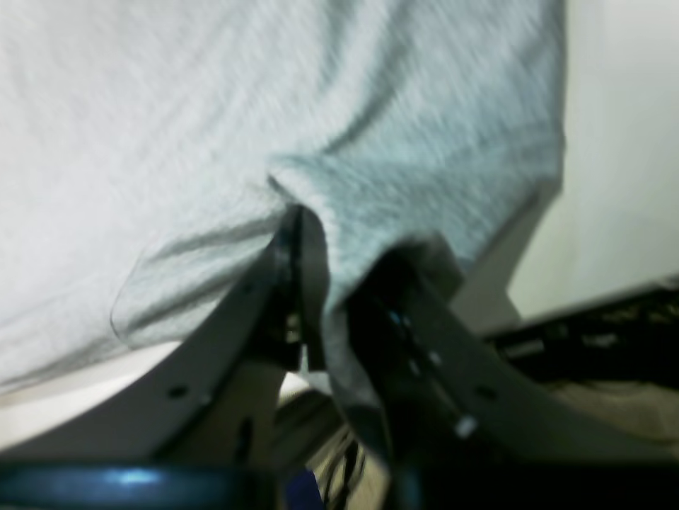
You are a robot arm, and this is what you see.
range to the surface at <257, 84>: 20 centimeters.
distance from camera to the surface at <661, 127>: 14 centimeters.
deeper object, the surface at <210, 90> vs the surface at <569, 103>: The surface at <210, 90>.
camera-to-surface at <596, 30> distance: 15 centimeters.
